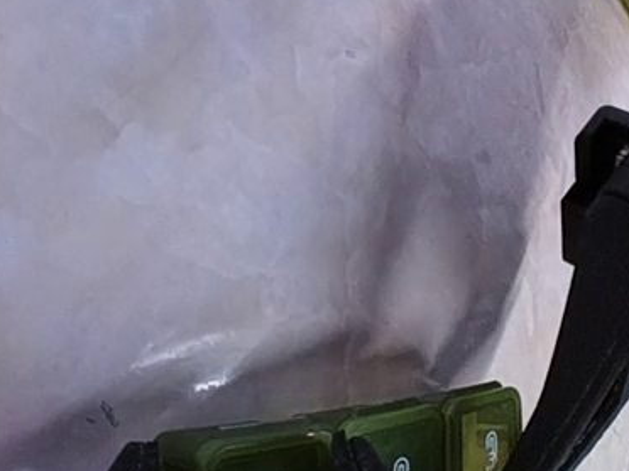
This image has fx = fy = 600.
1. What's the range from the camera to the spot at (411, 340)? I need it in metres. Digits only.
0.154
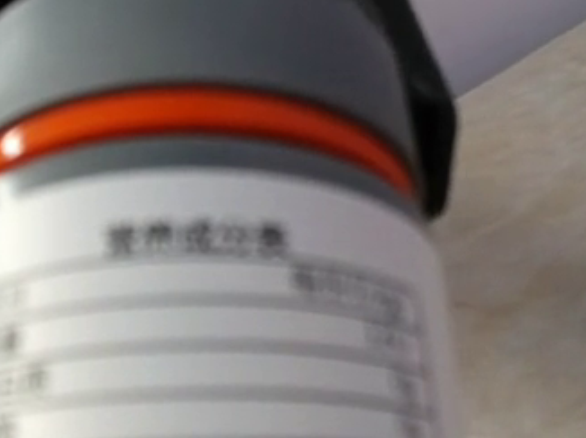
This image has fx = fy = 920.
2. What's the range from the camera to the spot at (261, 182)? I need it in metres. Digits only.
0.072
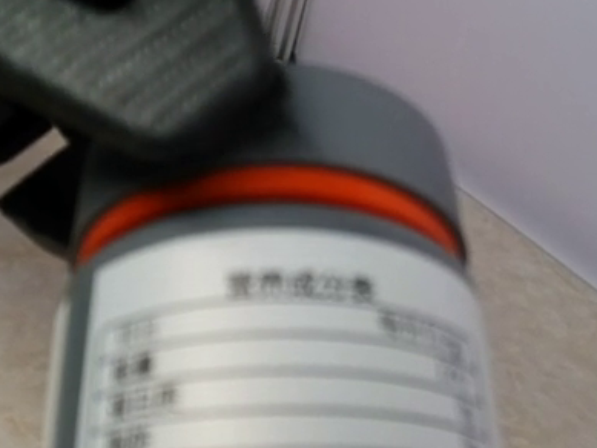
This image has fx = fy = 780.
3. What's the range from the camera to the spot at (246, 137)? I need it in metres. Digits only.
0.079
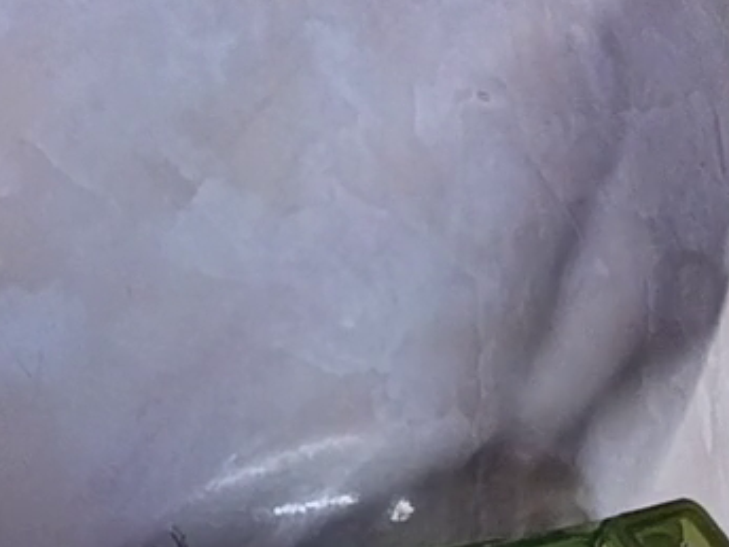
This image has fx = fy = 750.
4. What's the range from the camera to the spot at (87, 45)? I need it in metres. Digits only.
0.109
